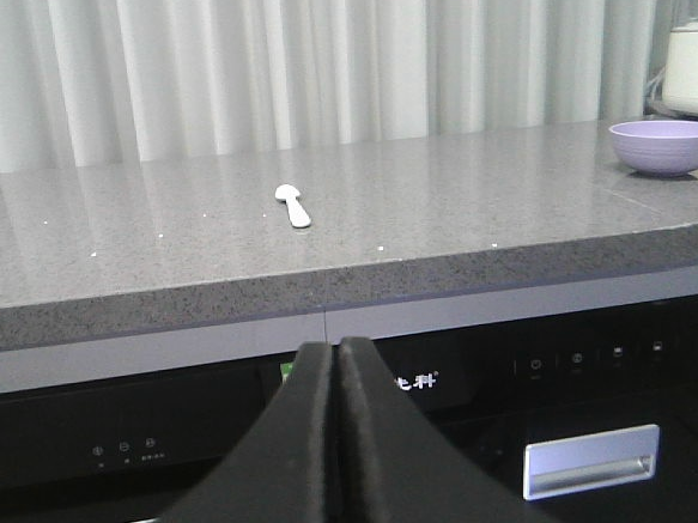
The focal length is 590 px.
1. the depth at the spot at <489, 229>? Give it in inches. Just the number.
24.2
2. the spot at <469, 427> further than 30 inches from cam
No.
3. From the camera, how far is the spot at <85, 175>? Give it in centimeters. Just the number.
99.1
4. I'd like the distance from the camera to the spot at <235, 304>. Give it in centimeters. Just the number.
53.7
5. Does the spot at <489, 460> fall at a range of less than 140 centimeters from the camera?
Yes.
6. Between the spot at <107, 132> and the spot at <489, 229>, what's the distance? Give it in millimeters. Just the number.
797
